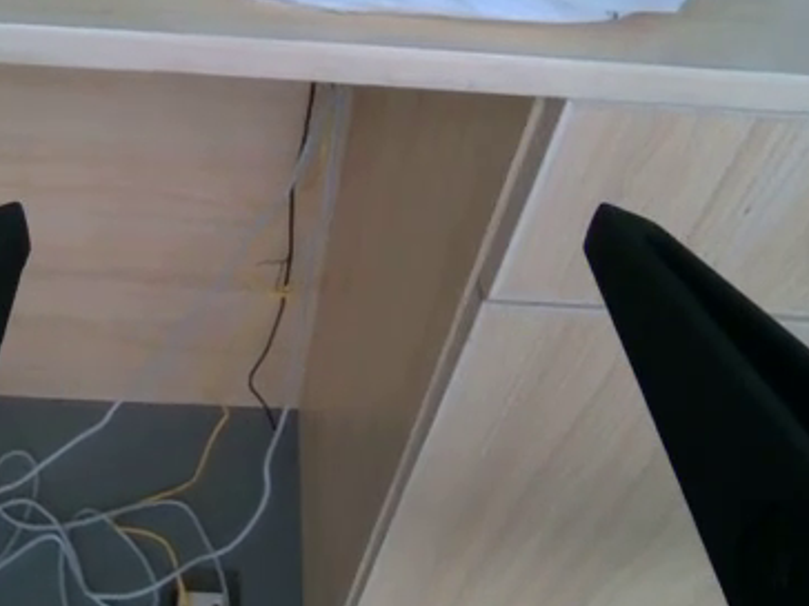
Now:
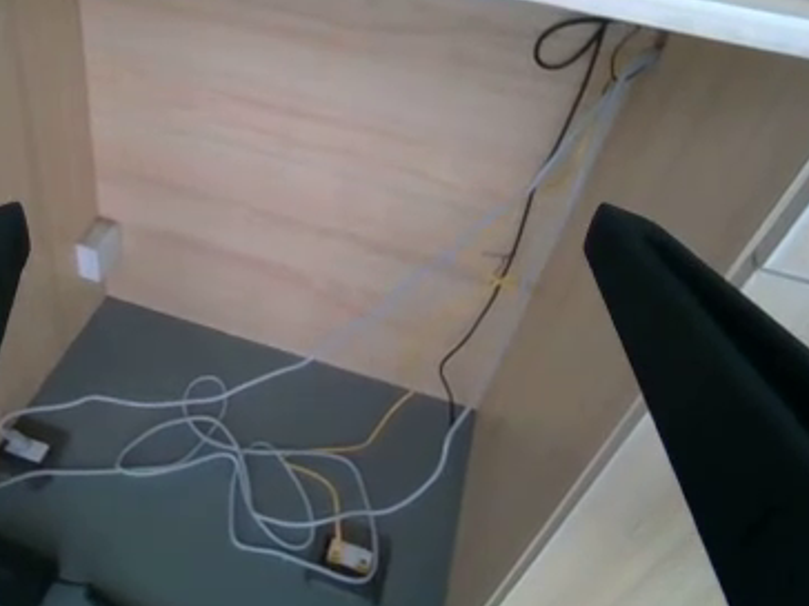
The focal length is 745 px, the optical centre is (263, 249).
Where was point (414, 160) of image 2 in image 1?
[168, 184]
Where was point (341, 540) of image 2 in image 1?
[187, 592]
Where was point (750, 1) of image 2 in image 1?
[396, 36]
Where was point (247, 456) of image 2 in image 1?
[72, 530]
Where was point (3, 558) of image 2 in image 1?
out of view
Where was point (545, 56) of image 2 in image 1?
hidden
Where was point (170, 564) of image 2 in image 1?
out of view
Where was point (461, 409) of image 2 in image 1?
[279, 413]
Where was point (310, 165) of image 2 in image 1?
[59, 209]
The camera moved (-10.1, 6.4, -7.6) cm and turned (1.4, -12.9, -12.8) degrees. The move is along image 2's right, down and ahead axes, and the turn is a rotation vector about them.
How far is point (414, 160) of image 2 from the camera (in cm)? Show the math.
Same point in image 1: (168, 184)
Lens distortion: small
Corrected for the turn = (168, 184) rotated by (-1.4, 12.9, 12.8) degrees = (350, 202)
Parallax in x = 350 - 414 = -64 px
Pixels from centre = 350 - 263 = 87 px
Depth = (focal length · move right - pixels from centre · move ahead) / parallax = (745 · (-10.1) - 87 · (-7.6)) / (-64) = (-7524.5 - (-661.2)) / (-64) = -6863.3 / (-64) = 107.2 cm
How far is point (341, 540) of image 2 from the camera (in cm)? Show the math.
Same point in image 1: (187, 592)
Lens distortion: small
Corrected for the turn = (187, 592) rotated by (-1.4, 12.9, 12.8) degrees = (277, 604)
Parallax in x = 277 - 341 = -64 px
Pixels from centre = 277 - 263 = 14 px
Depth = (focal length · move right - pixels from centre · move ahead) / parallax = (745 · (-10.1) - 14 · (-7.6)) / (-64) = (-7524.5 - (-106.4)) / (-64) = -7418.1 / (-64) = 115.9 cm
